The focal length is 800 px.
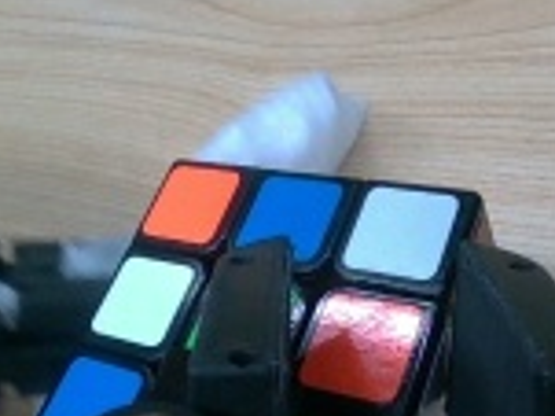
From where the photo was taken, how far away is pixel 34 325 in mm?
145

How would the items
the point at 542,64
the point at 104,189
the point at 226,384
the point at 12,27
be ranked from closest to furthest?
the point at 226,384 → the point at 542,64 → the point at 104,189 → the point at 12,27

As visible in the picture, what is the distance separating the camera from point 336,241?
0.346 ft

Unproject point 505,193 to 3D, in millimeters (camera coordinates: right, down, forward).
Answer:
(51, -3, 179)

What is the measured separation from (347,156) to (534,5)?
0.063m

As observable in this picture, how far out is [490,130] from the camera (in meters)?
0.191

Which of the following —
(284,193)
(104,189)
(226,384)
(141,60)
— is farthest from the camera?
(141,60)

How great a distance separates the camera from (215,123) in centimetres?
22.9

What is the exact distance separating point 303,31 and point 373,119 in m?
0.046

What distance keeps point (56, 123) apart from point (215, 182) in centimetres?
14.8

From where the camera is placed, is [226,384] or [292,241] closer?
[226,384]

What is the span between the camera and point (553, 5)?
20.7 centimetres

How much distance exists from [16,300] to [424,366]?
0.085 metres

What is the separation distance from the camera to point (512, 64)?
20.0 cm

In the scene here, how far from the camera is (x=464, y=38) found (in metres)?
0.212

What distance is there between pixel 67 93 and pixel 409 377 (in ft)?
0.655

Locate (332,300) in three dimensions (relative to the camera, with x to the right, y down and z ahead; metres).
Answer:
(0.007, 0.012, 0.099)

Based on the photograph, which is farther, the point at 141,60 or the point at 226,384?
the point at 141,60

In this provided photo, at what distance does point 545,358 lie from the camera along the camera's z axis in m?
0.071

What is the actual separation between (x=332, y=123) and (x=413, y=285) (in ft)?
0.318

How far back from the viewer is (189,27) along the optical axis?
260 mm

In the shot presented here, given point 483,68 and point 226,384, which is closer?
point 226,384

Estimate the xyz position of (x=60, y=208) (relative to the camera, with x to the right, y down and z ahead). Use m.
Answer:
(-0.063, 0.000, 0.233)
